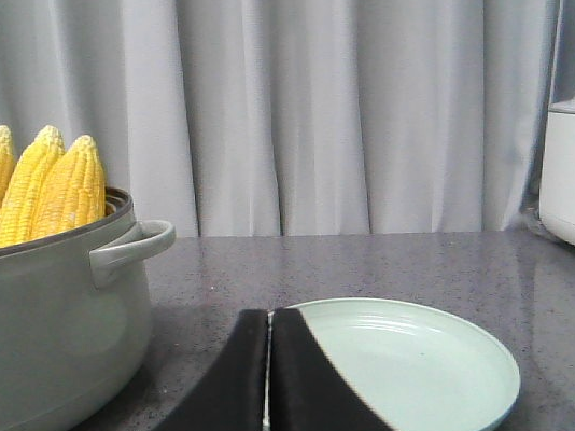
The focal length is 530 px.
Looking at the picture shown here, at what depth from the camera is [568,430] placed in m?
0.332

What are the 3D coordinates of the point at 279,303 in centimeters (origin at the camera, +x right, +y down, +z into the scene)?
(-0.8, 8.8, 53.6)

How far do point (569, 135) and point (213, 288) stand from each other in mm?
427

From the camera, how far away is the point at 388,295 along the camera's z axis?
1.786 feet

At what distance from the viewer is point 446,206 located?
2.464ft

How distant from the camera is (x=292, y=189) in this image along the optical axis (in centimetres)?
77.4

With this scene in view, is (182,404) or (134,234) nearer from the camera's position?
(182,404)

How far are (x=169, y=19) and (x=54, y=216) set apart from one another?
421mm

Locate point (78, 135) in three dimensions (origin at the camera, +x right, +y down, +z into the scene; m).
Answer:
(-0.294, -0.113, 0.749)

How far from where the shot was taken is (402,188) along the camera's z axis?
2.501 feet

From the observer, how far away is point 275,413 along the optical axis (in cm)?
9.7

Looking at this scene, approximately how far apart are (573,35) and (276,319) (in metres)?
0.679

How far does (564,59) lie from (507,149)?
0.420ft

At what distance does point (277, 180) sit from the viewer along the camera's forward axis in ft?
2.513

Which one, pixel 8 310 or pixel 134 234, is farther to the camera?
pixel 134 234

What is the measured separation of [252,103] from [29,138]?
0.339 metres

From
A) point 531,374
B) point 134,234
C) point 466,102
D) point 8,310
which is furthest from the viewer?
point 466,102

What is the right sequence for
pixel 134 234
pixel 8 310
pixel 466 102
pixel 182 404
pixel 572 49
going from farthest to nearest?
pixel 466 102, pixel 572 49, pixel 134 234, pixel 8 310, pixel 182 404

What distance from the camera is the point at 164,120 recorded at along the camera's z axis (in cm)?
74.2

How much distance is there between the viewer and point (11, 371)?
287 millimetres

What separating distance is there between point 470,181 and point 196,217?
38.6cm

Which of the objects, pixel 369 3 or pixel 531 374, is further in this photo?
pixel 369 3

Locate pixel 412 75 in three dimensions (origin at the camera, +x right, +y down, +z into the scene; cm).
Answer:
(16.7, -18.6, 72.5)
